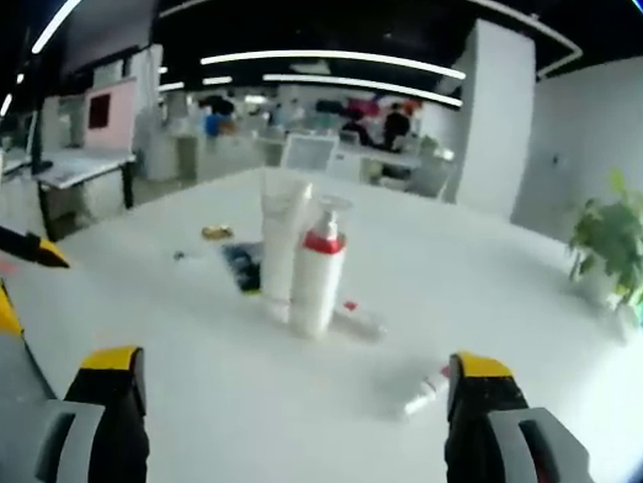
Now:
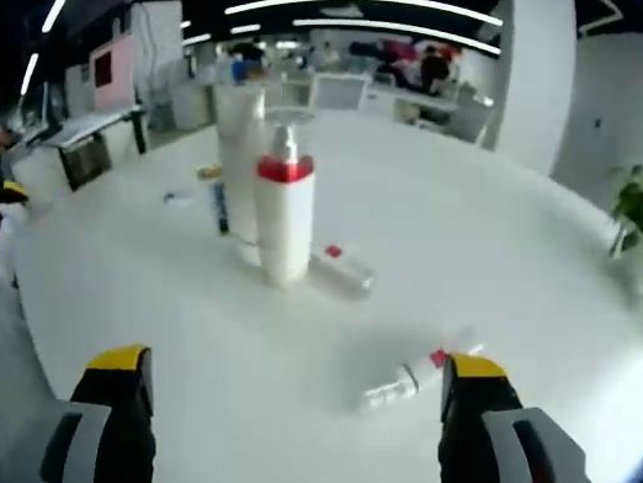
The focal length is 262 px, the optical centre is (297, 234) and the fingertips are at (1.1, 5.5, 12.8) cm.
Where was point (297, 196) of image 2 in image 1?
[334, 264]
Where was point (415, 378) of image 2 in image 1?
[435, 387]
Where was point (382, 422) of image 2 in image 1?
[415, 424]
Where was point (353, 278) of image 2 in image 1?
[370, 325]
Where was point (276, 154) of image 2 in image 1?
[319, 231]
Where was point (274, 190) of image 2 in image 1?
[317, 259]
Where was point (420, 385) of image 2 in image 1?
[437, 390]
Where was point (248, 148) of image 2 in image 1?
[293, 224]
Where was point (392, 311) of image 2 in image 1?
[403, 346]
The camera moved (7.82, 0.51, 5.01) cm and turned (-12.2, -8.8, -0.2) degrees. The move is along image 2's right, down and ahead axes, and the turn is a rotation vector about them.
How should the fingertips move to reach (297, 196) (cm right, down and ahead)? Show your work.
Same point in image 1: (334, 264)
Lens distortion: small
Without the rotation = (334, 264) rotated by (12.2, 8.8, 0.2) degrees = (376, 208)
Shift in x = 376 - 297 = 79 px
Pixels from centre = 376 - 297 = 79 px
Depth = (focal length * move right - pixels from centre * move ahead) / shift = (262 * 7.82 - 79 * 5.01) / 79 = (2048.84 - 395.79) / 79 = 1653.05 / 79 = 20.9 cm
Right of the camera = (x - centre x) * depth / focal length = (297 - 297) * 20.9 / 262 = 0.0 cm
Down from the camera = (y - centre y) * depth / focal length = (196 - 234) * 20.9 / 262 = -3.0 cm
Offset = (right, down, depth) - fingertips = (0.0, -3.0, 20.9) - (1.1, 5.5, 12.8) = (-1.1, -8.5, 8.1) cm
If I closed now, would that point be between the fingertips? no
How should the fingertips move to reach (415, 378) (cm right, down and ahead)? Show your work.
Same point in image 1: (435, 387)
Lens distortion: too large to triangulate
Depth by eye ≈ 15.7 cm
Right of the camera ≈ 8.7 cm
Down from the camera ≈ 10.6 cm
Offset = (right, down, depth) - fingertips = (8.7, 10.6, 15.7) - (1.1, 5.5, 12.8) = (7.6, 5.1, 2.9) cm
If I closed now, would that point be between the fingertips? no
